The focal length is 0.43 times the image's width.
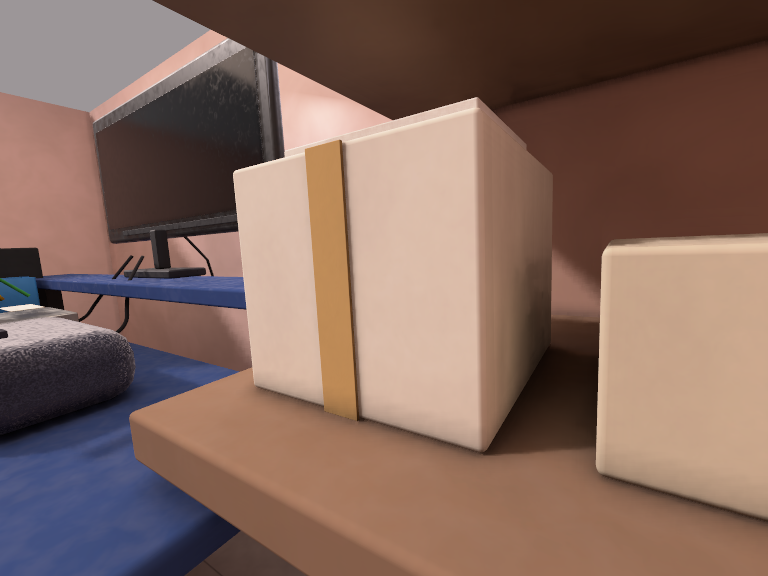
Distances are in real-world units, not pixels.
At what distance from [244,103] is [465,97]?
0.917 meters

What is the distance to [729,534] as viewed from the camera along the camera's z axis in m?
0.266

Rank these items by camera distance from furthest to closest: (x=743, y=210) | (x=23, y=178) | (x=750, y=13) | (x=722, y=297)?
(x=23, y=178), (x=743, y=210), (x=750, y=13), (x=722, y=297)

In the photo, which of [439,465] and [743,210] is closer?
[439,465]

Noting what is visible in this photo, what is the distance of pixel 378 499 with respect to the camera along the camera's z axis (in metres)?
0.321

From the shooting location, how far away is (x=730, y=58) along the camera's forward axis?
0.771 metres

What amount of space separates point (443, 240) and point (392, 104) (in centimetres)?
77.2

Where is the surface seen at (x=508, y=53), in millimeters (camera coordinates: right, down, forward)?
(264, -498, 740)

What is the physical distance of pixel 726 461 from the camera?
11.04 inches

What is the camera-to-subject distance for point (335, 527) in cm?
29.8

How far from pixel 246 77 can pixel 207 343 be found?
7.084 ft

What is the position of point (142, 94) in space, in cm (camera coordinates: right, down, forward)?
(-126.7, -101.5, 182.8)

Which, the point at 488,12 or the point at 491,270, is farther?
the point at 488,12

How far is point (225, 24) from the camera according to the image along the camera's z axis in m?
0.599

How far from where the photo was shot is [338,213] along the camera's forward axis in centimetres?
43.5

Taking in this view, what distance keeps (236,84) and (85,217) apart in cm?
320.4

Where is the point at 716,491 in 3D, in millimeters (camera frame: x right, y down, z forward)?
(273, 167, 286)

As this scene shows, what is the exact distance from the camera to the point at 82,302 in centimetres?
350.7

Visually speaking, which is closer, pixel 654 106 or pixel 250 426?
pixel 250 426

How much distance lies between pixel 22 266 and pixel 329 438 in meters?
2.856

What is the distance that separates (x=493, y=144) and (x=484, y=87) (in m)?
0.665

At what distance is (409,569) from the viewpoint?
0.258 m

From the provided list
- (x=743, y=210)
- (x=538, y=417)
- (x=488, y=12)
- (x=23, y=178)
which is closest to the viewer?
(x=538, y=417)
